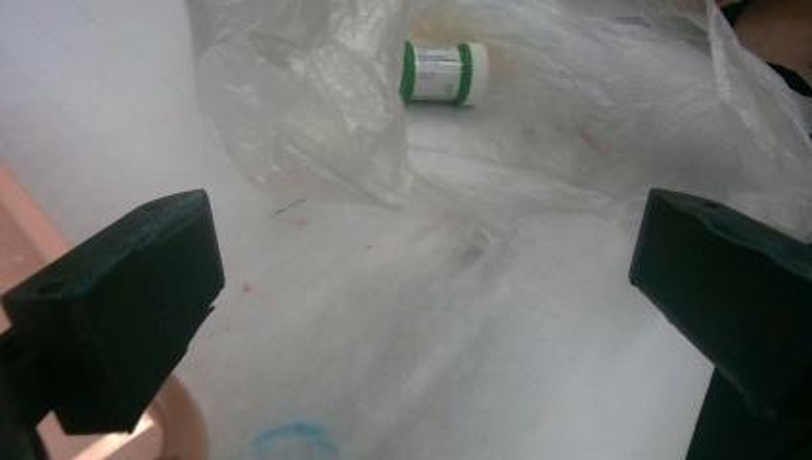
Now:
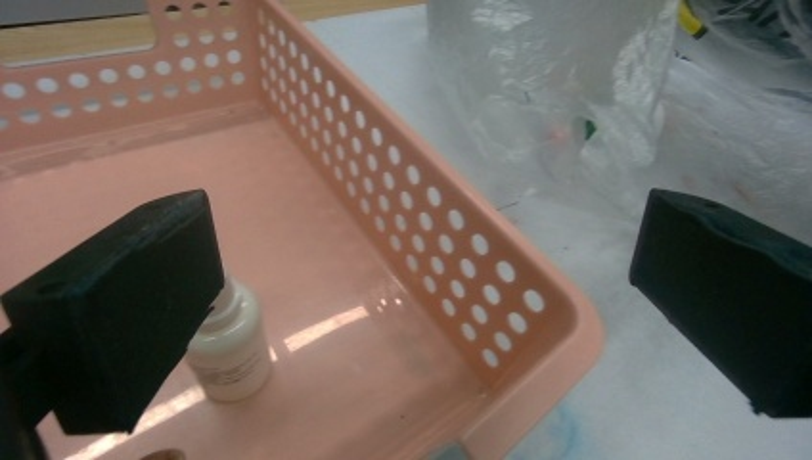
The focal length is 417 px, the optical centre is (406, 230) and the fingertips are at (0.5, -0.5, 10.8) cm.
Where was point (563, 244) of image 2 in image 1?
[366, 242]
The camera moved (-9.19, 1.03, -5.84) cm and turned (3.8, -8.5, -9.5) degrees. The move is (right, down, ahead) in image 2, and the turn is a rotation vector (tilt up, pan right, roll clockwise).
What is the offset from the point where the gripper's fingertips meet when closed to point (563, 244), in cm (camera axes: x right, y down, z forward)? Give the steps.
Match in image 1: (366, 242)
Lens distortion: small
Corrected for the turn = (366, 242) rotated by (-3.8, 8.5, 9.5) degrees = (424, 268)
Shift in x = 424 - 563 = -139 px
Pixels from centre = 424 - 406 = 18 px
Depth = (focal length * move right - pixels from centre * move ahead) / shift = (417 * (-9.19) - 18 * (-5.84)) / (-139) = (-3832.23 - (-105.12)) / (-139) = -3727.11 / (-139) = 26.8 cm
Right of the camera = (x - centre x) * depth / focal length = (563 - 406) * 26.8 / 417 = 10.1 cm
Down from the camera = (y - centre y) * depth / focal length = (244 - 230) * 26.8 / 417 = 0.9 cm
From the fingertips = (right, down, depth) - fingertips = (10.1, 0.9, 26.8) - (0.5, -0.5, 10.8) = (9.6, 1.4, 16.0) cm
Would closing now pinch that exact spot? no
